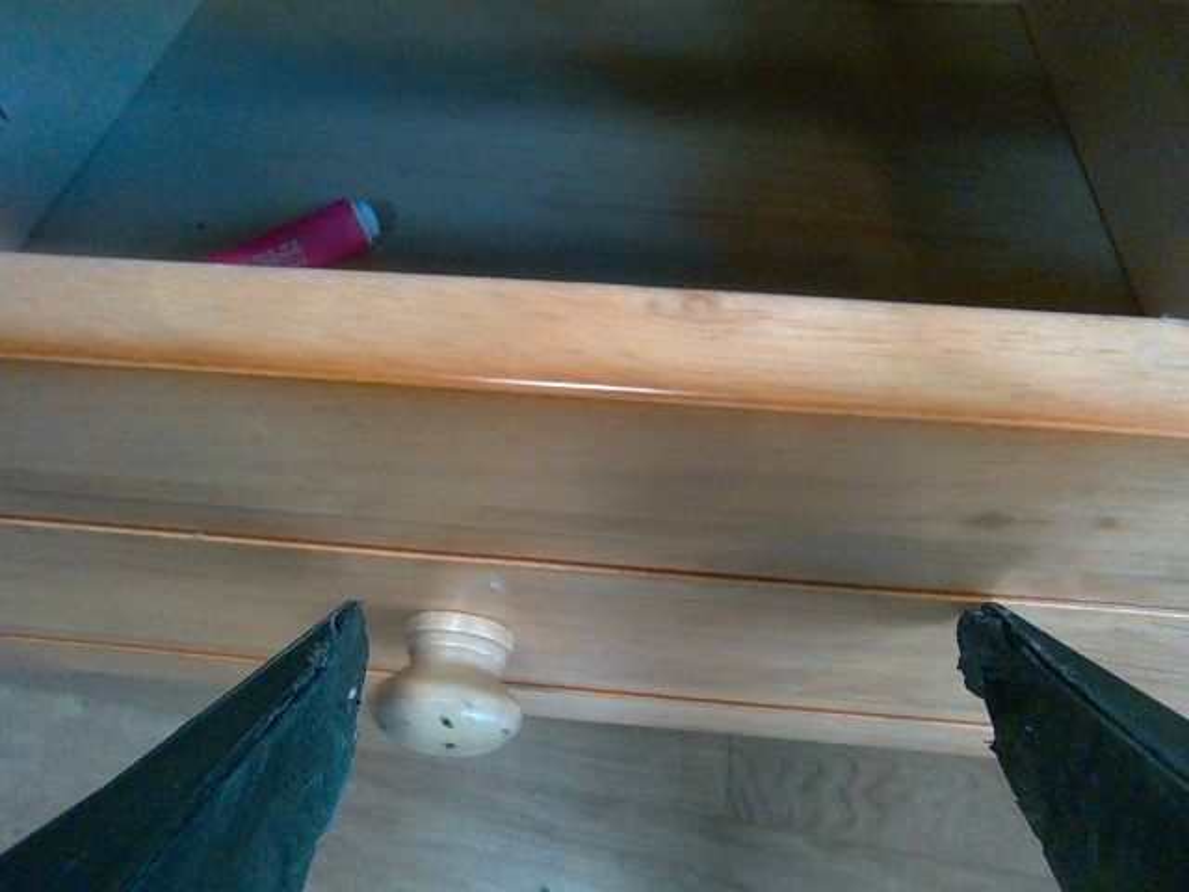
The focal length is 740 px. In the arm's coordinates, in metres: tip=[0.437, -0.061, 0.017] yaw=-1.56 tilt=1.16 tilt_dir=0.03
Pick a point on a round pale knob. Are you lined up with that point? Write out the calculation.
Round pale knob: at (448, 682)
Where the gripper would land if lowered vertically: (653, 621)
Error right in the picture: about -0.028 m
Error up in the picture: about -0.007 m
Picture right, in the arm's axes = (cos(yaw), sin(yaw)) = (cos(-1.56), sin(-1.56)) = (0.011, -1.000)
Picture up, in the arm's axes = (-sin(yaw), cos(yaw)) = (1.000, 0.011)
Move = error right * picture right + error up * picture up = -0.028 * (0.011, -1.000) + (-0.007) * (1.000, 0.011) = (-0.007, 0.028) m
Goal = tip + move = (0.437, -0.061) + (-0.007, 0.028) = (0.430, -0.033) m
Length of the move = sqrt((-0.007)^2 + 0.028^2) = 0.029 m
Lined up (within 0.02 m)? 0.029 >= 0.02, so no
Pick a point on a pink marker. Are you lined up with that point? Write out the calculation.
Pink marker: at (294, 235)
Where the gripper would land if lowered vertically: (653, 621)
Error right in the picture: about -0.101 m
Error up in the picture: about 0.144 m
Picture right, in the arm's axes = (cos(yaw), sin(yaw)) = (cos(-1.56), sin(-1.56)) = (0.011, -1.000)
Picture up, in the arm's axes = (-sin(yaw), cos(yaw)) = (1.000, 0.011)
Move = error right * picture right + error up * picture up = -0.101 * (0.011, -1.000) + 0.144 * (1.000, 0.011) = (0.143, 0.103) m
Goal = tip + move = (0.437, -0.061) + (0.143, 0.103) = (0.580, 0.042) m
Length of the move = sqrt(0.143^2 + 0.103^2) = 0.176 m
Lined up (within 0.02 m)? 0.176 >= 0.02, so no
